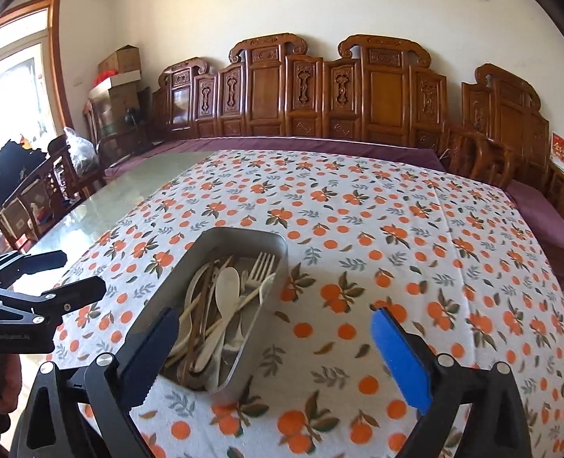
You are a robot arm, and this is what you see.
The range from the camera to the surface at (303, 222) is 41 cm.
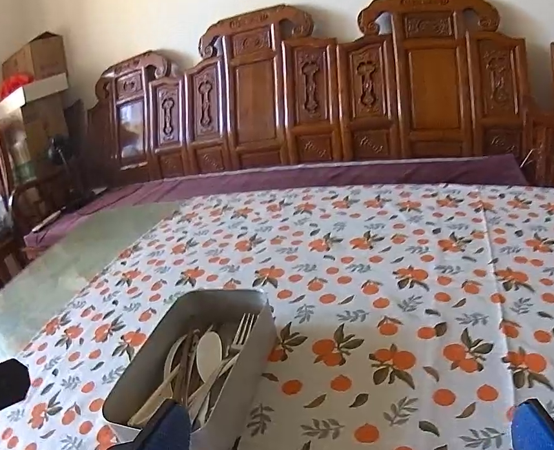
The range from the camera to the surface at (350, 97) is 145 cm.
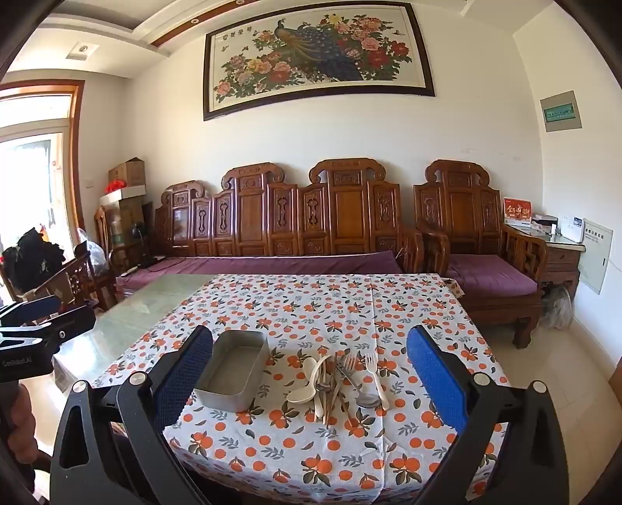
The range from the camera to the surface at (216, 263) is 161 cm.
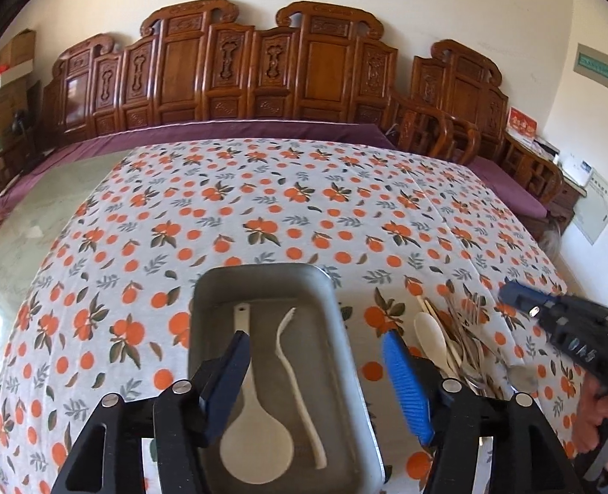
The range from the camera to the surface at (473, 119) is 117 cm.
